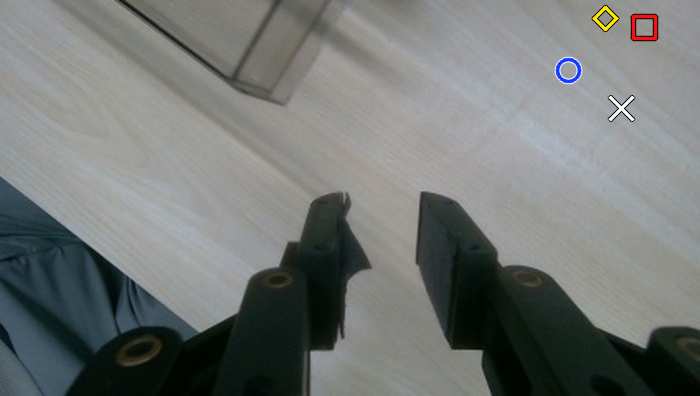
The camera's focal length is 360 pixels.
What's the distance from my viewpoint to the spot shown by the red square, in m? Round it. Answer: 0.17
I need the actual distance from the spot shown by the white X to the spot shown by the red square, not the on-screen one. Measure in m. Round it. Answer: 0.04
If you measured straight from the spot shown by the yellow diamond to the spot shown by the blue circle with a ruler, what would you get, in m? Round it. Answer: 0.03
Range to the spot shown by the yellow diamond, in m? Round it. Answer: 0.17
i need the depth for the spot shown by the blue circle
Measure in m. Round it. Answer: 0.17
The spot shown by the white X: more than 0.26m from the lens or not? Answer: no
